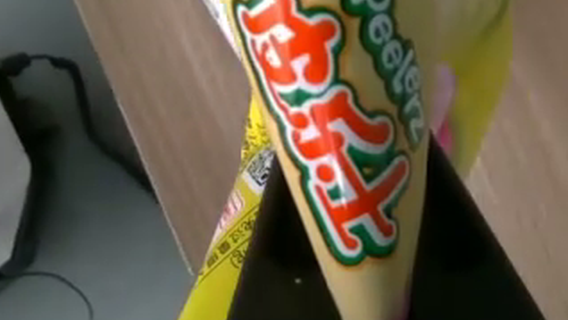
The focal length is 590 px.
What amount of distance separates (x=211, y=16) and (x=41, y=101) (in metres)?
0.85

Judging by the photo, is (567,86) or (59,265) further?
(59,265)

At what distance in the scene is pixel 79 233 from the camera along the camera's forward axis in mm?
1132

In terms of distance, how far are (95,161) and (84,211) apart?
9.8cm

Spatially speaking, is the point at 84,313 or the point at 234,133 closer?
the point at 234,133

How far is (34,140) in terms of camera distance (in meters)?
1.13

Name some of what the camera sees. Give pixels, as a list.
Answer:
- snack bag (333, 143)

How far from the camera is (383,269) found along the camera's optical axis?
66mm

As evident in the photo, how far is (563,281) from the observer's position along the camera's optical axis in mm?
395

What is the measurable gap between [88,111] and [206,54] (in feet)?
2.68

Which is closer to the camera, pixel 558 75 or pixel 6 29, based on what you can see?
pixel 558 75

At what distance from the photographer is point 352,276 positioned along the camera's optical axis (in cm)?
6.6

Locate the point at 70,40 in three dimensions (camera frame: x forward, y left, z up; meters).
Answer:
(1.162, 0.430, 0.243)

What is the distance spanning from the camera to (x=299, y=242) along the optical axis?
0.08m

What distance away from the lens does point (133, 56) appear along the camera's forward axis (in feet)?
1.29

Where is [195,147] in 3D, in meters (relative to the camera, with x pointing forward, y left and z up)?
(0.393, 0.059, 0.009)

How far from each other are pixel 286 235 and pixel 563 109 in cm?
37.0

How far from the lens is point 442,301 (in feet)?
0.24
